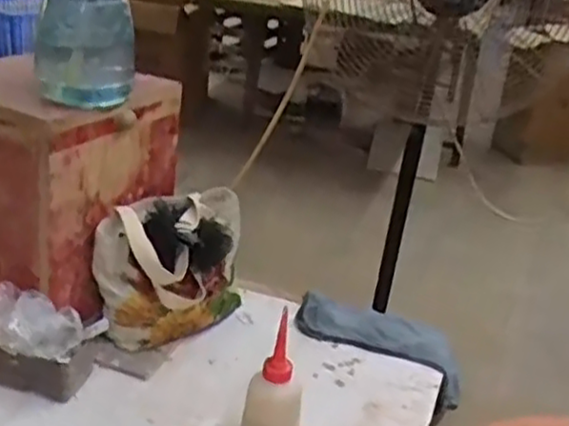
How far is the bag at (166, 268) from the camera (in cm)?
96.4
